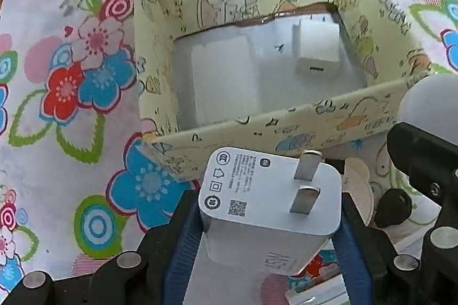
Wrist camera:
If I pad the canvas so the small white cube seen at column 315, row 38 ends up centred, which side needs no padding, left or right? left
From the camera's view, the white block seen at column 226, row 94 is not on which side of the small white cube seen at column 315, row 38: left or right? right
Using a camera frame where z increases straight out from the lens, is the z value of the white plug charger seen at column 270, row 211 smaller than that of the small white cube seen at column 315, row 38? yes
